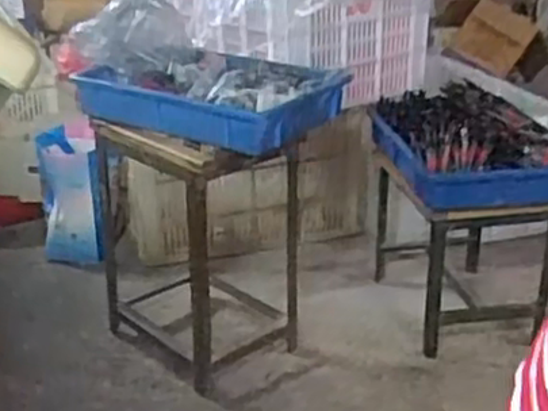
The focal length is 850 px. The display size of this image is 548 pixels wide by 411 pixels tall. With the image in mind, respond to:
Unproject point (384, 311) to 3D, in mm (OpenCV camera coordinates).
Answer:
(228, 222, 1828)

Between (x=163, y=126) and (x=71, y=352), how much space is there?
0.500 meters

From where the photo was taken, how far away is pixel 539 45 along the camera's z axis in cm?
281.7

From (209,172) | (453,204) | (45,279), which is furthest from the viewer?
(45,279)

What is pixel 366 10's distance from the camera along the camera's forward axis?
1.856 metres

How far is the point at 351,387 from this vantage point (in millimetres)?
1576

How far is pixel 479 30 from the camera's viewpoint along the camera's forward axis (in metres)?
2.781

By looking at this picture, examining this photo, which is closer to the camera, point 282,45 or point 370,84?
point 282,45

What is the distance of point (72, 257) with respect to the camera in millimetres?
2016

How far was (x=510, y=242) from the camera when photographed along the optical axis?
2.115 m

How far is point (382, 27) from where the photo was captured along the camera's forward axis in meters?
1.906

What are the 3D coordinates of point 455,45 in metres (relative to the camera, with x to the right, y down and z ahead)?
(0.553, -0.497, 2.727)

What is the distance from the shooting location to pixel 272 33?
5.778 feet

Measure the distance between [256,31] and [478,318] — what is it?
0.729 meters

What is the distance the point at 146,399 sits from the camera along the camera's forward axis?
154.4 cm

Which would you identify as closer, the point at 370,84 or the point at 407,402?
the point at 407,402

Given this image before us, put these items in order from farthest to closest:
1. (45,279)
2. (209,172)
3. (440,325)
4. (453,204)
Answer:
1. (45,279)
2. (440,325)
3. (453,204)
4. (209,172)

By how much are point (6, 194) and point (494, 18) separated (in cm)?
163.3

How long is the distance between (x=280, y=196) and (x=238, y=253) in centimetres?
16.8

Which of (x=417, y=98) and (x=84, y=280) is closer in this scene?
(x=417, y=98)

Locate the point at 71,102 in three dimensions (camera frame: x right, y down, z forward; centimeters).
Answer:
(-60.1, -30.8, 246.3)

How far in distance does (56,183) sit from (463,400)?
105.3 centimetres

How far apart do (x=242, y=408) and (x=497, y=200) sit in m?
0.571
